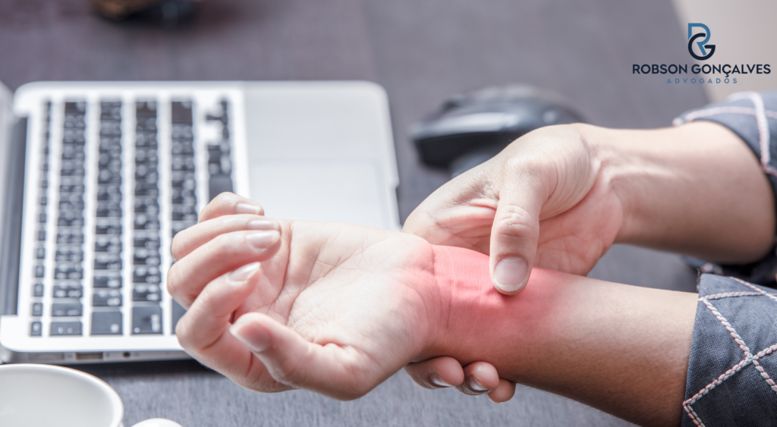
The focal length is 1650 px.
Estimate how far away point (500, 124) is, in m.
0.99
